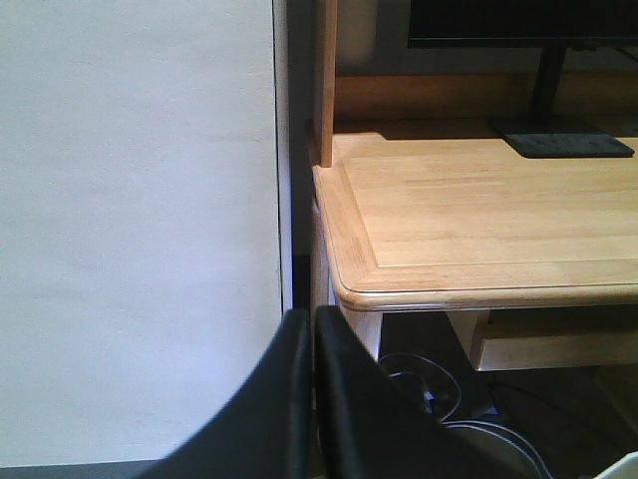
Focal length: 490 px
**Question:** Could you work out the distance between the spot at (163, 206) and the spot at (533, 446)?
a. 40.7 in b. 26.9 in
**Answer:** a. 40.7 in

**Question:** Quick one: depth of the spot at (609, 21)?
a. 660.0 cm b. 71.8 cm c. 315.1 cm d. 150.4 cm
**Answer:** b. 71.8 cm

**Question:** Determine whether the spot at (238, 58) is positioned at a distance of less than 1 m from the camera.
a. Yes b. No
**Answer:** a. Yes

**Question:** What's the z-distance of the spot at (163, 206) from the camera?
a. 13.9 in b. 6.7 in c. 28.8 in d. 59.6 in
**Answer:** c. 28.8 in

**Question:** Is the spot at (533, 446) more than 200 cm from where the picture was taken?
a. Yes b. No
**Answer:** b. No

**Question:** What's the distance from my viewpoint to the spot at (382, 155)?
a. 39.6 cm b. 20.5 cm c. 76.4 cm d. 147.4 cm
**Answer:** c. 76.4 cm

